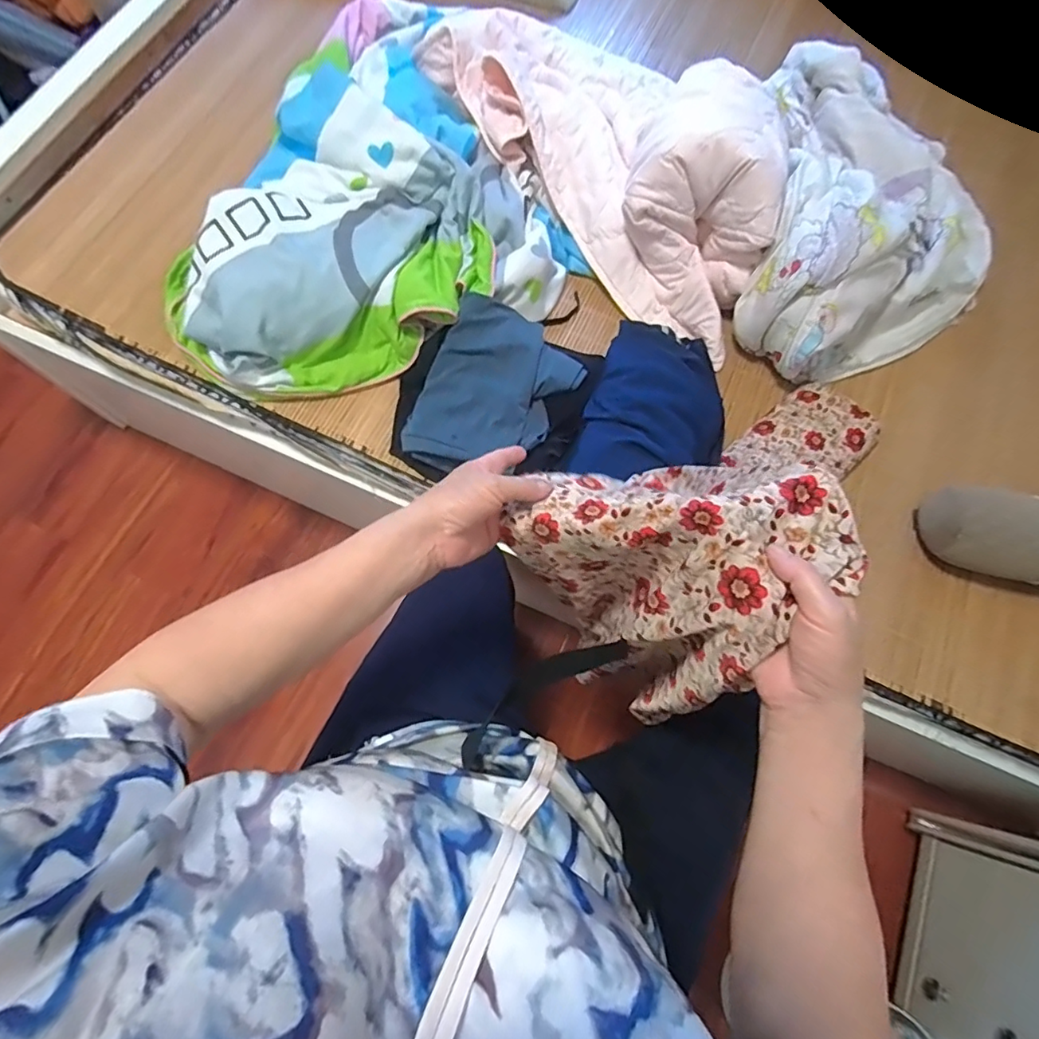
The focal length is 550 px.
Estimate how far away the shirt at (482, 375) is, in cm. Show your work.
Endpoints: (521, 317), (439, 477)
Physical size ~ 25.0 cm
Size in pixels = sqrt((521 - 439)**2 + (477 - 317)**2) = 180 px
Depth = focal length * physical size / size in pixels = 550 * 25.0 / 180 = 76.4 cm
